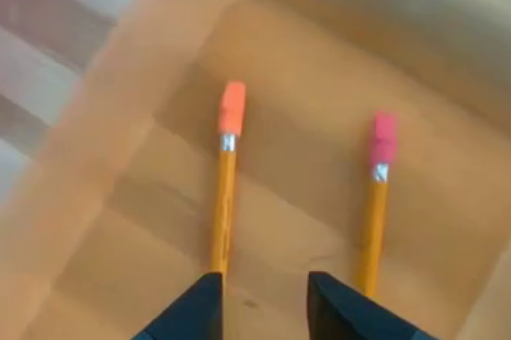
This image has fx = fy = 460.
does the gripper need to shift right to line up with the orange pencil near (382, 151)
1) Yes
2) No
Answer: 1
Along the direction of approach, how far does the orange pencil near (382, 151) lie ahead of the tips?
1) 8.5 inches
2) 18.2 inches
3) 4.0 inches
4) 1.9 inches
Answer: 3
